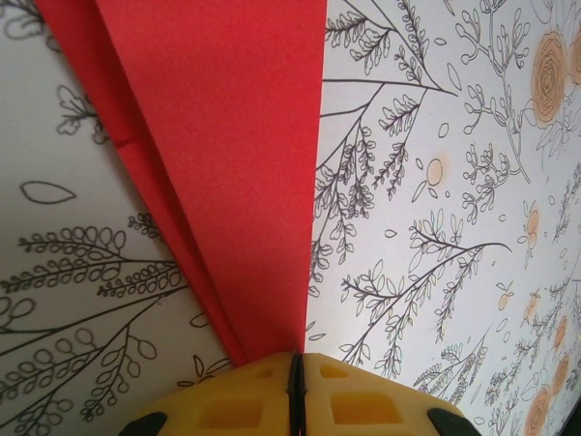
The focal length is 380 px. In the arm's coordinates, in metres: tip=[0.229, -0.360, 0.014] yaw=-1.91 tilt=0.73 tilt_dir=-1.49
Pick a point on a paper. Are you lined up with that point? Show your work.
Paper: at (451, 276)
Spot straight below the gripper: (291, 367)
Error right in the image: about 0.076 m
Error up in the image: about 0.009 m
Image right, in the arm's axes = (cos(yaw), sin(yaw)) = (cos(-1.91), sin(-1.91)) = (-0.333, -0.943)
Image up, in the arm's axes = (-sin(yaw), cos(yaw)) = (0.943, -0.333)
Move = error right * image right + error up * image up = 0.076 * (-0.333, -0.943) + 0.009 * (0.943, -0.333) = (-0.017, -0.075) m
Target = tip + move = (0.229, -0.360) + (-0.017, -0.075) = (0.212, -0.435) m
Length of the move = sqrt((-0.017)^2 + (-0.075)^2) = 0.077 m
Lined up (within 0.02 m)? 0.077 >= 0.02, so no
